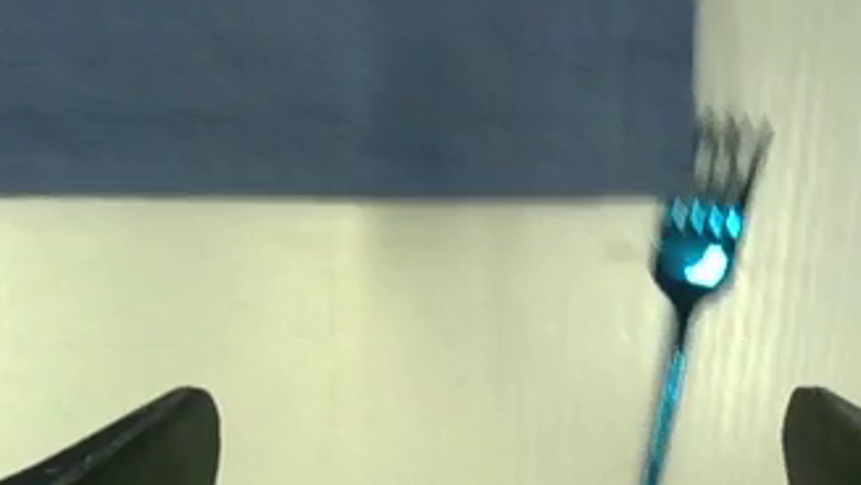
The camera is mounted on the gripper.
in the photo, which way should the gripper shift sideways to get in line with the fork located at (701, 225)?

right

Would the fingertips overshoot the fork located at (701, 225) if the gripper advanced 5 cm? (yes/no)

No.

